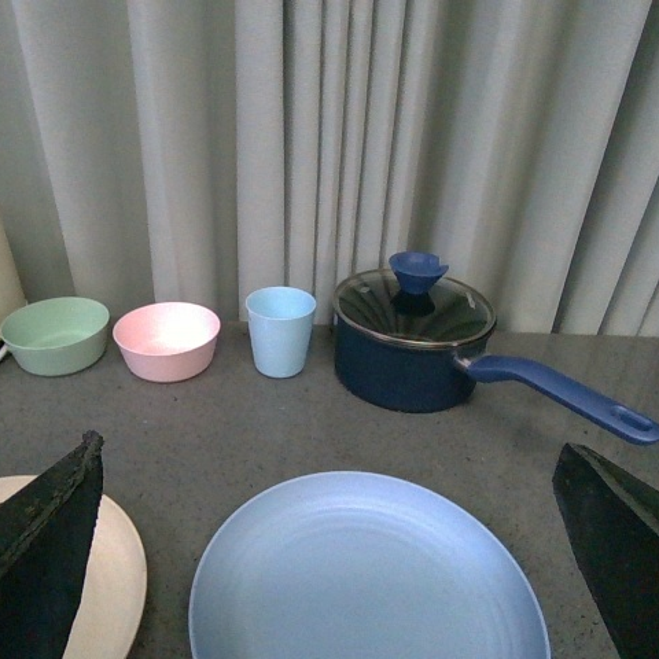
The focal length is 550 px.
Along the direction of approach, how far does the light blue plate @ x=368, y=578 lie ahead of the tips? Roughly is fine. Spell it out.
Answer:
Seventeen centimetres
Along the direction of approach, how far does the cream plate @ x=114, y=582 lie ahead of the tips? Roughly is fine. Spell it out.
Answer:
Fifteen centimetres
Along the direction of approach, how far does the long handle lie ahead of the tips? Roughly is fine. Spell it out.
Answer:
Twenty-eight centimetres
